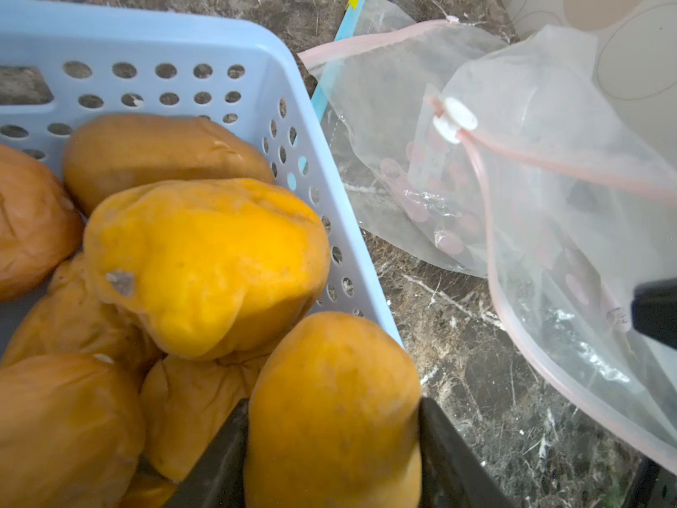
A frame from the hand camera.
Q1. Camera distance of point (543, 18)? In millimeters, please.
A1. 473 mm

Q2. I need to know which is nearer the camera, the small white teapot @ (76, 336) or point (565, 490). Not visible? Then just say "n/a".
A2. n/a

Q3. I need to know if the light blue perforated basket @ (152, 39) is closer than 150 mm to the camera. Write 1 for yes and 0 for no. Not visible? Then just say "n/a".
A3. 1

